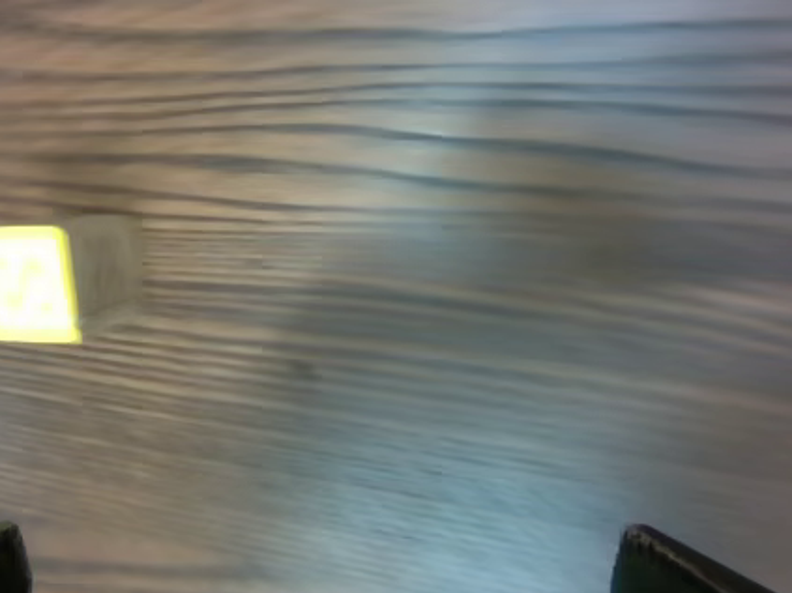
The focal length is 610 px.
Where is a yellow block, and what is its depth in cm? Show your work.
Position in the image: (19, 255)
Opposite edges: (15, 227), (29, 340)
Apparent size = √((29 - 15)² + (340 - 227)²) = 114 px
Actual size ≈ 2.9 cm
Depth = focal length · actual size / apparent size = 610 · 2.9 / 114 = 15.5 cm
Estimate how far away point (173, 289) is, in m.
0.17
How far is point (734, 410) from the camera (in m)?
0.14
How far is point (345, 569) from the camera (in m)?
0.18
